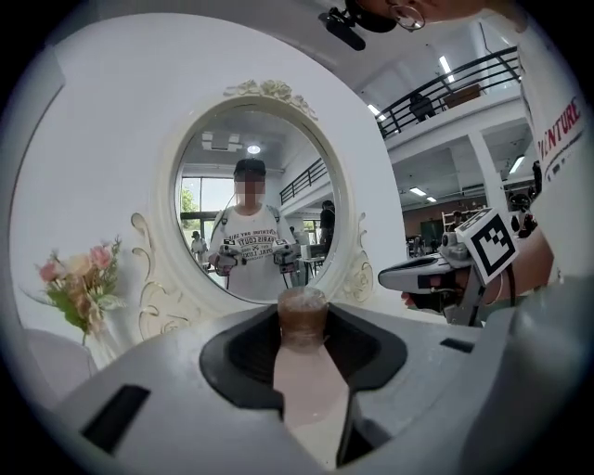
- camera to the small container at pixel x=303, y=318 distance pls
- approximately 8.8 cm
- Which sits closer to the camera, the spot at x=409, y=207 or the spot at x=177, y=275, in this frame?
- the spot at x=177, y=275
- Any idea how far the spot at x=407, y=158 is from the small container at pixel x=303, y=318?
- approximately 309.9 cm
